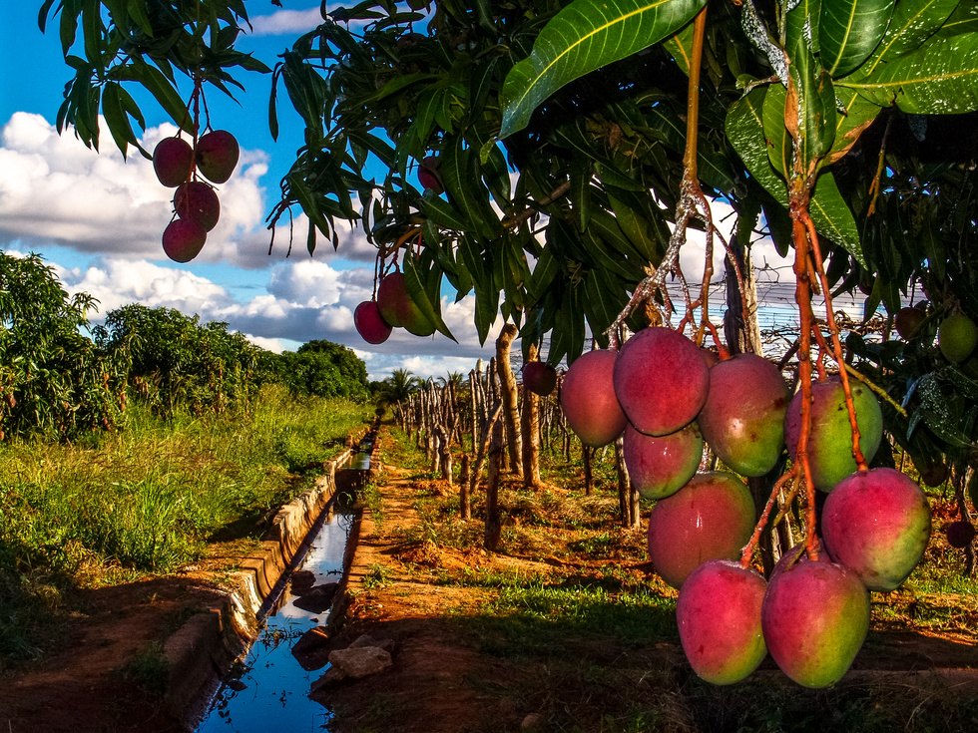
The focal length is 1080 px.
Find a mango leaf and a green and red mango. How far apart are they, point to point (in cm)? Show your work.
Mango leaf: at (762, 172), depth ≈ 93.5 cm
Green and red mango: at (814, 619), depth ≈ 90.3 cm
Gap across the image ≈ 38.4 cm
Depth gap = 93.5 - 90.3 = 3.2 cm
Distance = sqrt(gap across the image^2 + depth gap^2) = sqrt(38.4^2 + 3.2^2) = 38.5 cm
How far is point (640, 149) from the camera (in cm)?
120.1
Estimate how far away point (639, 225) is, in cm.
118.9
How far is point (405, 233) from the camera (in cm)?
121.3
